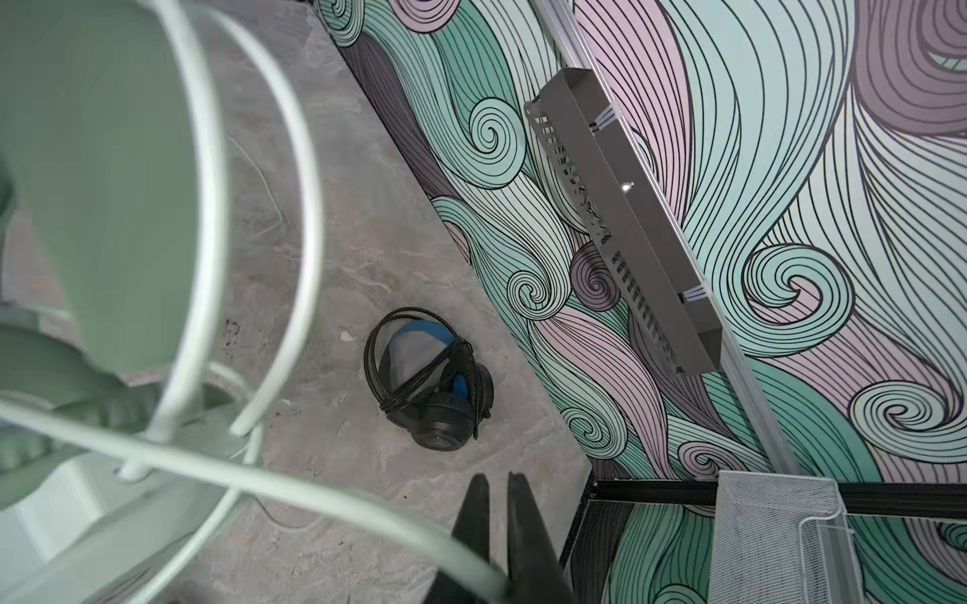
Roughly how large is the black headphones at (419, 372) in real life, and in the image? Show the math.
Real span: about 21.9 cm
Opposite edges: (372, 329), (478, 426)
Apparent span = sqrt((478 - 372)^2 + (426 - 329)^2) = 144 px
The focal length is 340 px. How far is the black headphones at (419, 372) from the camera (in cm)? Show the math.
Distance from the camera = focal length * real span / apparent span = 340 * 21.9 / 144 = 51.7 cm
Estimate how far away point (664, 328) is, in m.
0.442
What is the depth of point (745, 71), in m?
0.418
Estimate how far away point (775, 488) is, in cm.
53.6
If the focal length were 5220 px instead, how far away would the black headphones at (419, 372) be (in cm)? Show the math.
Distance from the camera = focal length * real span / apparent span = 5220 * 21.9 / 144 = 793.9 cm
